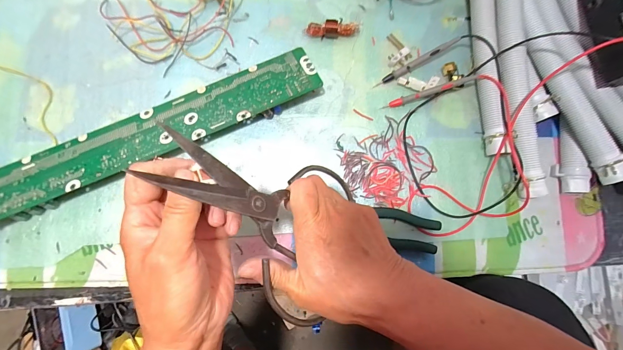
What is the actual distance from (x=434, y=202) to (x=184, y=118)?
380 mm

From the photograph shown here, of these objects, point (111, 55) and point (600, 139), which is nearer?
point (600, 139)

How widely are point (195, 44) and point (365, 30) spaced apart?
0.859 feet

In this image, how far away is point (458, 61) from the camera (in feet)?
1.53

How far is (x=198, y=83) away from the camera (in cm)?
45.5

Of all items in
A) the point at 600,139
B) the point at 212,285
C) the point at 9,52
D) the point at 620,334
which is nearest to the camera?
the point at 212,285

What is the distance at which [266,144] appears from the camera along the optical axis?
448mm

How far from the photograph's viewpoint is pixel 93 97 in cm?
45.1

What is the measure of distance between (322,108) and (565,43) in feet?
1.10

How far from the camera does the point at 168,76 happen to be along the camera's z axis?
18.02 inches

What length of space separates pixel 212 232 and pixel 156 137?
9.99 inches

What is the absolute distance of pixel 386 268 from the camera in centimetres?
23.5

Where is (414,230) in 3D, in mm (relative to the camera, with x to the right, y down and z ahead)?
(148, 80, 433)

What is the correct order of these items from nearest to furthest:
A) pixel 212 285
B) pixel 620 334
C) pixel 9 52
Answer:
pixel 212 285
pixel 9 52
pixel 620 334

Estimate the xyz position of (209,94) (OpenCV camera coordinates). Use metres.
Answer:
(-0.150, -0.118, 0.445)

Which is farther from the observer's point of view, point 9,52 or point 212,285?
point 9,52

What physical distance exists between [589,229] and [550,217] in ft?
0.18

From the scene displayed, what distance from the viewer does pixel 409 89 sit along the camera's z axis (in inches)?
17.93

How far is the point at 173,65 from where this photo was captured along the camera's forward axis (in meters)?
0.46

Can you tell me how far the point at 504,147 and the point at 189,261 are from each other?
42.7 cm

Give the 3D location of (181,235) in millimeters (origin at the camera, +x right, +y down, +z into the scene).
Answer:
(-80, 37, 185)

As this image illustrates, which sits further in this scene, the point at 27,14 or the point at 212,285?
the point at 27,14

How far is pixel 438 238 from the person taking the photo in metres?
0.43
